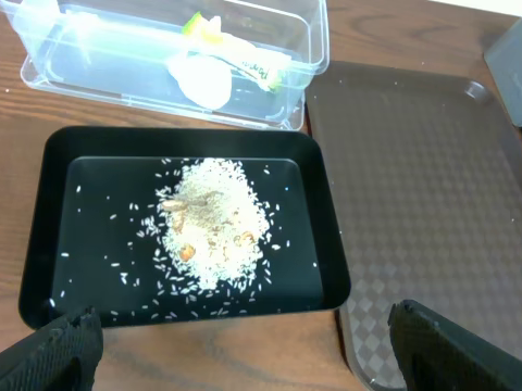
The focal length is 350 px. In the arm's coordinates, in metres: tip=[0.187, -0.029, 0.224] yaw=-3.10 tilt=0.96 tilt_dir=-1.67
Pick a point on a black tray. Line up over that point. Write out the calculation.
Black tray: pixel (101, 161)
Where the gripper would land: (185, 361)
Error right in the image ≈ -0.102 m
Error up in the image ≈ 0.186 m
Image right, in the arm's axes = (cos(yaw), sin(yaw)) = (cos(-3.10), sin(-3.10)) = (-0.999, -0.042)
Image up, in the arm's axes = (-sin(yaw), cos(yaw)) = (0.042, -0.999)
Move = error right × image right + error up × image up = -0.102 × (-0.999, -0.042) + 0.186 × (0.042, -0.999) = (0.110, -0.182) m
Goal = tip + move = (0.187, -0.029) + (0.110, -0.182) = (0.297, -0.211) m
Length of the move = √(0.110² + (-0.182)²) = 0.213 m
Lined up before the move (within 0.02 m)? 0.213 ≥ 0.02, so no
